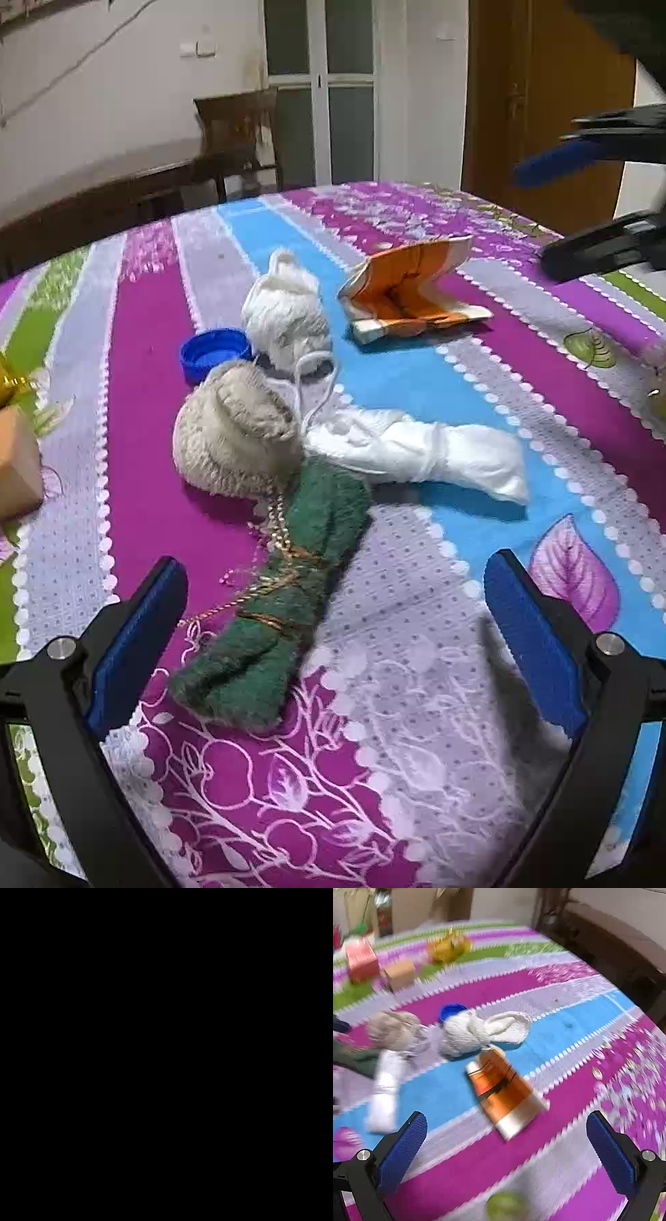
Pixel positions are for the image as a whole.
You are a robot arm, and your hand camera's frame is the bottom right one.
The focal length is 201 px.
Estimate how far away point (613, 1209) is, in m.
0.156
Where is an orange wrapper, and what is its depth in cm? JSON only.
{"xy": [504, 1091], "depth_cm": 20.7}
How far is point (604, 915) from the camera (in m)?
1.176
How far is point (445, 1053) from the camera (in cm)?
23.0
